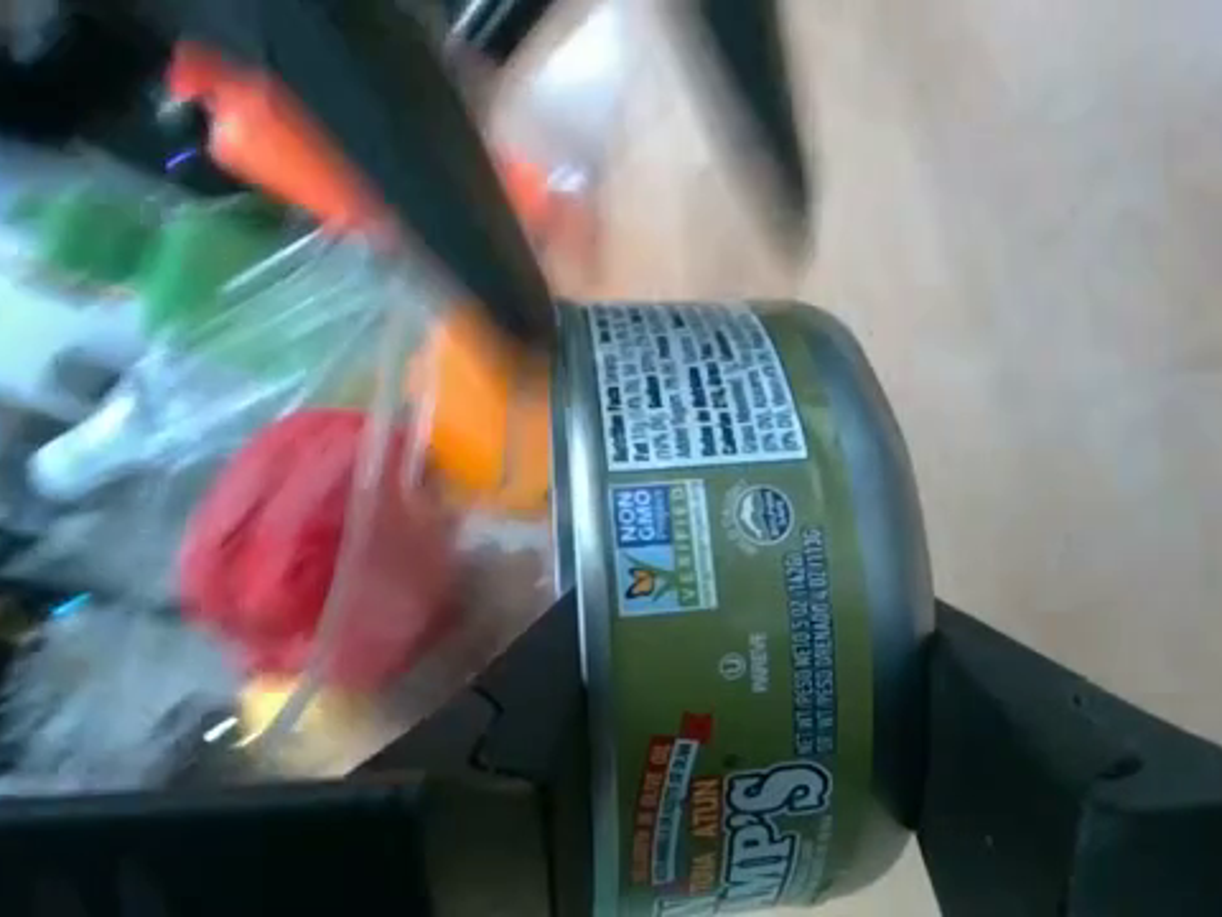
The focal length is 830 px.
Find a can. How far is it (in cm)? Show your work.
Location: (721, 584)
Opposite edges: (580, 614), (933, 586)
Span in pixels = √((933 - 580)² + (614 - 586)²) = 354 px
Physical span ≈ 3.8 cm
Distance from the camera = focal length × physical span / span in pixels = 830 × 3.8 / 354 = 8.9 cm
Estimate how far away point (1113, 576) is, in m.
0.159
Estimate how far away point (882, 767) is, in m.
0.086
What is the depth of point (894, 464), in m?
0.093
